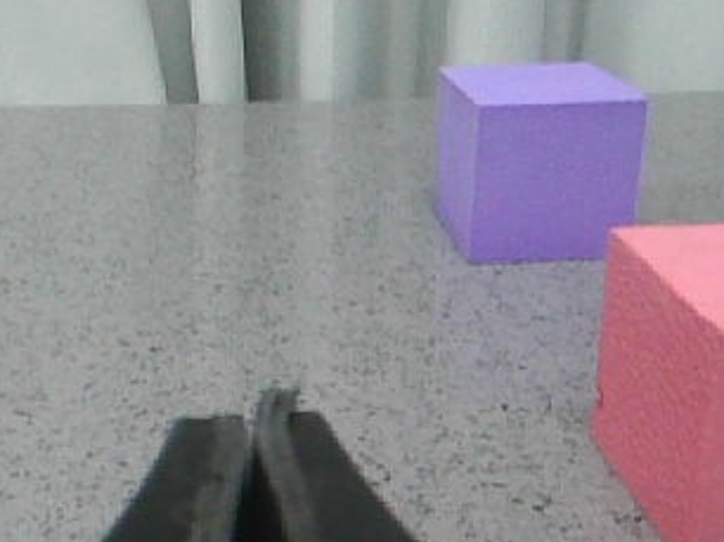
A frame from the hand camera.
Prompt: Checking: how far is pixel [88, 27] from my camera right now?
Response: Somewhere near 619 mm.

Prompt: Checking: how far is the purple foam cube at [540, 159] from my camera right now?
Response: Somewhere near 419 mm.

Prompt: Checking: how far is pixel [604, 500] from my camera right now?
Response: Somewhere near 293 mm.

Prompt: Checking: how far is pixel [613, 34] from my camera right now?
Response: Somewhere near 684 mm.

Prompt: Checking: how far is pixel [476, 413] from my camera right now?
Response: Somewhere near 330 mm.

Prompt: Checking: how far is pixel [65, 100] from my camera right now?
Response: Somewhere near 631 mm.

